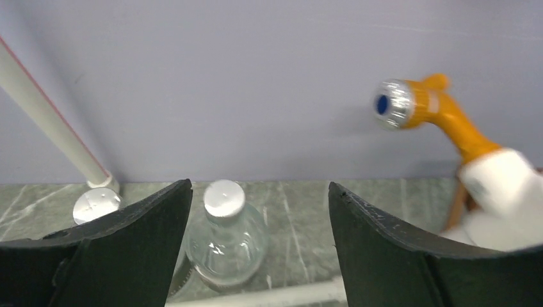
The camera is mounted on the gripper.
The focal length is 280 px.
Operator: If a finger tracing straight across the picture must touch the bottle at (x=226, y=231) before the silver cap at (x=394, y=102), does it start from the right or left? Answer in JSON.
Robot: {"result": "left"}
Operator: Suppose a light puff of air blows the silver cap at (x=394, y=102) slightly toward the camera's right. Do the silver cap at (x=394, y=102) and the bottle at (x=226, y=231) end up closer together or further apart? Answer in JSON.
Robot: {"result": "further apart"}
